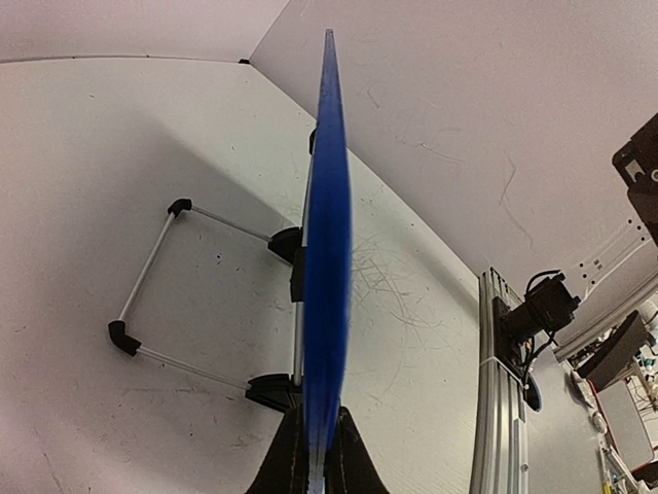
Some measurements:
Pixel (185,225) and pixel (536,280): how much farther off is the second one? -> 38.8 cm.
